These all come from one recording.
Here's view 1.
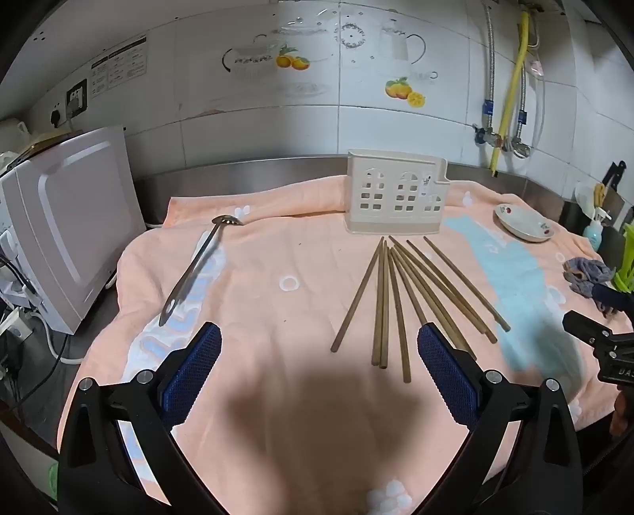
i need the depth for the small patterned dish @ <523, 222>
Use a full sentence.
In this image, the depth of the small patterned dish @ <523, 222> is roughly 48.3 centimetres.
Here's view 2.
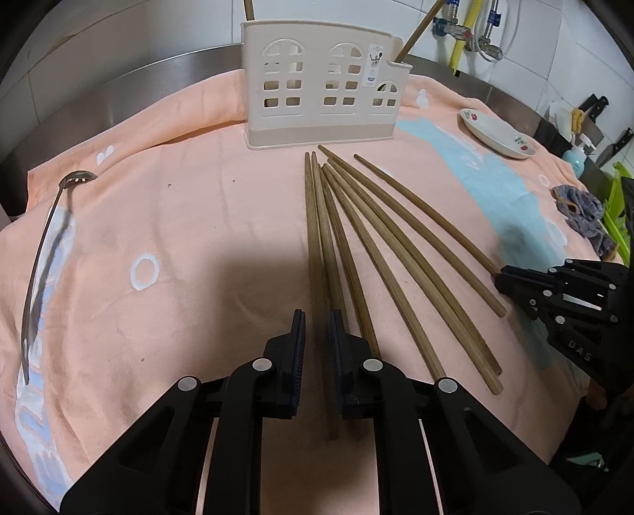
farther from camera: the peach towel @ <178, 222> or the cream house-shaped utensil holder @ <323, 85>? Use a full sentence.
Of the peach towel @ <178, 222> and the cream house-shaped utensil holder @ <323, 85>, the more remote from the camera is the cream house-shaped utensil holder.
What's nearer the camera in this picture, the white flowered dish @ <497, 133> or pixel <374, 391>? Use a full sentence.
Between the white flowered dish @ <497, 133> and pixel <374, 391>, the lens is nearest to pixel <374, 391>.
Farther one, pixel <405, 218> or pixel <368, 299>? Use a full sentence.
Comparing pixel <368, 299> and pixel <405, 218>, the more distant object is pixel <405, 218>.
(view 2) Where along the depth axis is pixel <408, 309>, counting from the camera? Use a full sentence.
The distance from the camera to pixel <408, 309> is 13.8 centimetres.
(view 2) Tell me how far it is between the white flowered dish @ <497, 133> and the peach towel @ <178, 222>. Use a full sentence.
Taking depth into account, the white flowered dish @ <497, 133> and the peach towel @ <178, 222> are 60.5 centimetres apart.
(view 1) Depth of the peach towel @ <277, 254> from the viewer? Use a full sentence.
The distance between the camera and the peach towel @ <277, 254> comes out to 36.9 centimetres.
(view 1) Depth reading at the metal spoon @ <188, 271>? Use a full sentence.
The metal spoon @ <188, 271> appears at a camera distance of 30.9 centimetres.
